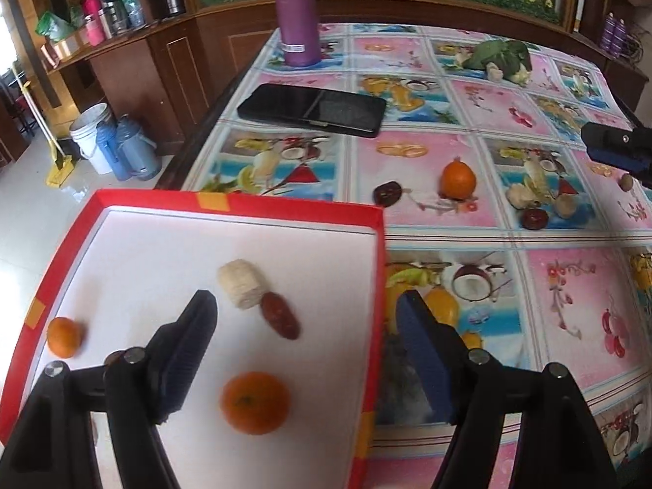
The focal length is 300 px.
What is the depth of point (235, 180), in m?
0.286
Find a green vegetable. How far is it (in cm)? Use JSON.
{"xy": [501, 57], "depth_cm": 37.6}
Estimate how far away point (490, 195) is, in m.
0.244
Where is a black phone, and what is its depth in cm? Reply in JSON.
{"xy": [312, 109], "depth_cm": 33.2}
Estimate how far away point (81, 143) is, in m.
1.408
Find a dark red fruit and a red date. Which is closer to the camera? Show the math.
Dark red fruit: at (533, 218), depth: about 20.7 cm
Red date: at (280, 320), depth: about 16.6 cm
Depths: 16.6 < 20.7
Closer to the camera: red date
